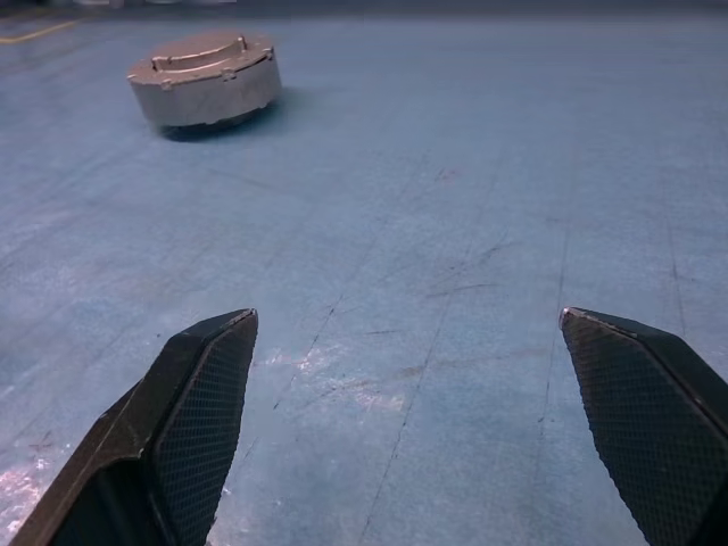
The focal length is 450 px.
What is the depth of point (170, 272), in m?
0.195
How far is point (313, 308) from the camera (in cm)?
17.0
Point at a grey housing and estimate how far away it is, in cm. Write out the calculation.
Location: (208, 79)
Edge pixels: (136, 95), (276, 62)
Apparent size = √((276 − 136)² + (95 − 62)²) = 144 px
True size ≈ 9.3 cm
Distance = focal length × true size ÷ apparent size = 450 × 9.3 ÷ 144 = 29.1 cm
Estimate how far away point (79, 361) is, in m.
0.161
